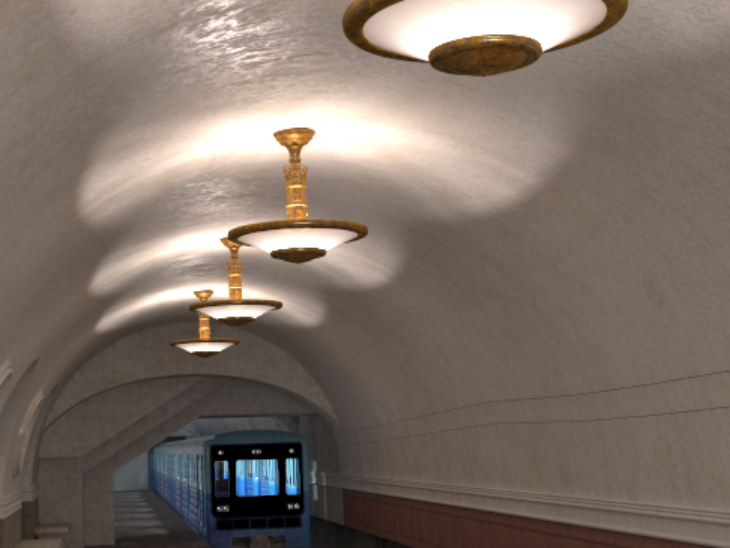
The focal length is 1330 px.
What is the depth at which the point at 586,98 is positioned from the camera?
7.76 metres

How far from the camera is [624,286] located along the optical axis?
9.81m

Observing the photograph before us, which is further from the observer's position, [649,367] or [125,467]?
[125,467]

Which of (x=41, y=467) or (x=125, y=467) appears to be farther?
(x=125, y=467)

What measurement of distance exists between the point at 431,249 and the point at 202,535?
18121 millimetres

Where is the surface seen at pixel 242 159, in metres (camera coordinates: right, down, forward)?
(-0.96, -0.89, 10.35)

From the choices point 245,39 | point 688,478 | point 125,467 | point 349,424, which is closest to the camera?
point 245,39

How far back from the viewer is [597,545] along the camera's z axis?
11942 mm

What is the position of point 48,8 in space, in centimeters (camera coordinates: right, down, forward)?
(-123, -103, 508)

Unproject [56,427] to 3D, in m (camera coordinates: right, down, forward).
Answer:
(-5.60, 2.79, 23.82)

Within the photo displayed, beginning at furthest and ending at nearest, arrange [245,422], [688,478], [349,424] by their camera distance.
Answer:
1. [245,422]
2. [349,424]
3. [688,478]

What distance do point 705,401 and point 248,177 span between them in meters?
4.06

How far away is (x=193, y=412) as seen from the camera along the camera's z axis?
25.9 meters

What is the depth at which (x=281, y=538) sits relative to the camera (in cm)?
2859

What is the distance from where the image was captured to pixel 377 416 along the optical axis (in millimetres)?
20415

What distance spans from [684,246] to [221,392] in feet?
59.8

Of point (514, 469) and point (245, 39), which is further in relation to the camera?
point (514, 469)

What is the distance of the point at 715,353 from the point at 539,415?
4.06m

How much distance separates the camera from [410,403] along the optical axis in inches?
707

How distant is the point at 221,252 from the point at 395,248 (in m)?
2.98

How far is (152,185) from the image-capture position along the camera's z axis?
1020cm

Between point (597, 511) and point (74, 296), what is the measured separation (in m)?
5.61

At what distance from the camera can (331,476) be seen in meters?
25.7
